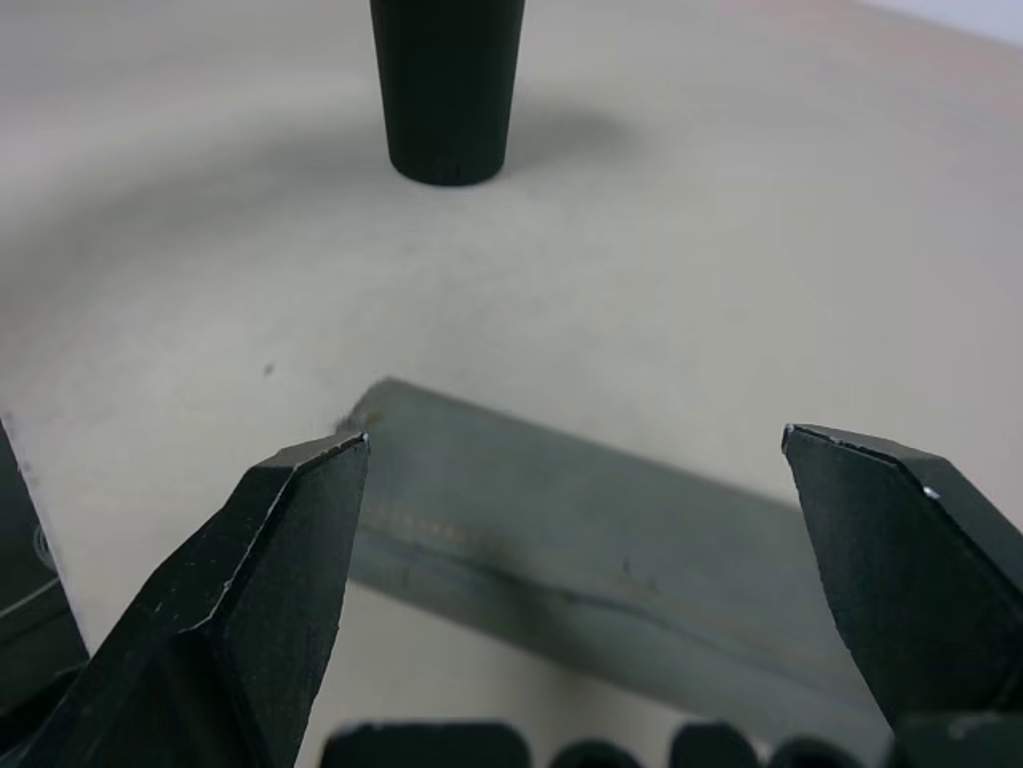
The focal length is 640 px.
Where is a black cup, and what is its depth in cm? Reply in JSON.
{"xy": [445, 52], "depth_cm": 25.4}
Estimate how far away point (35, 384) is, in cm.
19.8
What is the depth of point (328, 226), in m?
0.26
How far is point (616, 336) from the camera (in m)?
0.23
